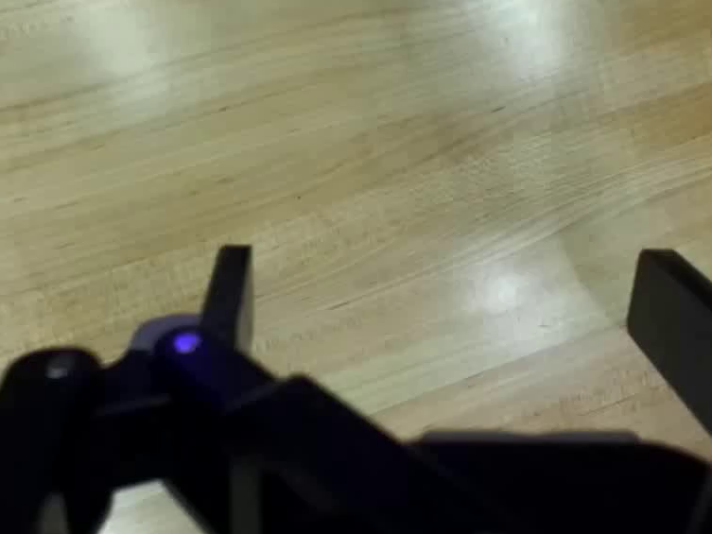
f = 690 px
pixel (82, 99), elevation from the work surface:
0.00 m.
